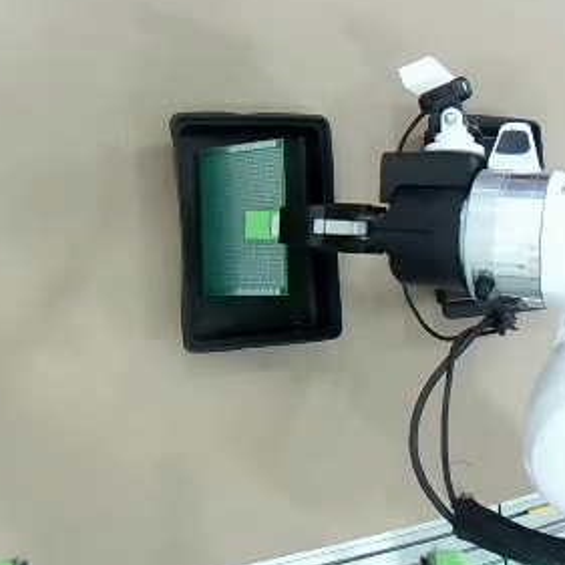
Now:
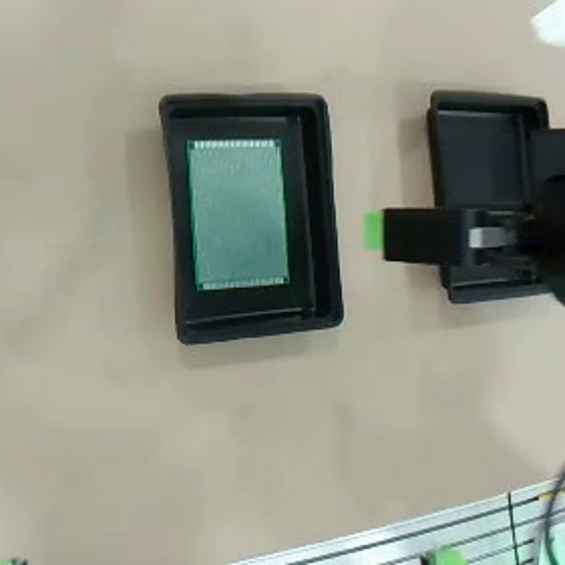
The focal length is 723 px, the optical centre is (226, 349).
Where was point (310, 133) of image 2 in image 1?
[313, 153]
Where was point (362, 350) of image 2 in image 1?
[360, 362]
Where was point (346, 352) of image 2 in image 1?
[345, 364]
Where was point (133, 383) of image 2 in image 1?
[139, 390]
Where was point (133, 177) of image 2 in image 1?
[142, 191]
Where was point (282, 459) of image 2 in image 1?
[281, 466]
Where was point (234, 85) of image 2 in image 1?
[239, 104]
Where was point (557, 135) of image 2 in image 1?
moved
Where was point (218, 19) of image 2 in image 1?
[225, 40]
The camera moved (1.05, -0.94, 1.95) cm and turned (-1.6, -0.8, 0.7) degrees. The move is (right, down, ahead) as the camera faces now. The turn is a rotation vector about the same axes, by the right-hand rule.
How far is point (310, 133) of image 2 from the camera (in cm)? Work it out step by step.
In image 1: (313, 153)
Lens distortion: too large to triangulate
Estimated depth ≈ 57.3 cm
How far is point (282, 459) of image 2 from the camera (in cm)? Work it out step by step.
In image 1: (281, 466)
Lens distortion: small
Corrected for the turn = (281, 466) rotated by (1.6, 0.8, -0.7) degrees = (292, 445)
Disparity in y = 445 - 459 = -14 px
Pixels from centre = 445 - 349 = 96 px
Depth = (focal length · move down - pixels from centre · move ahead) / disparity = (723 · (-0.94) - 96 · 1.95) / (-14) = (-679.62 - 187.2) / (-14) = -866.82 / (-14) = 61.9 cm
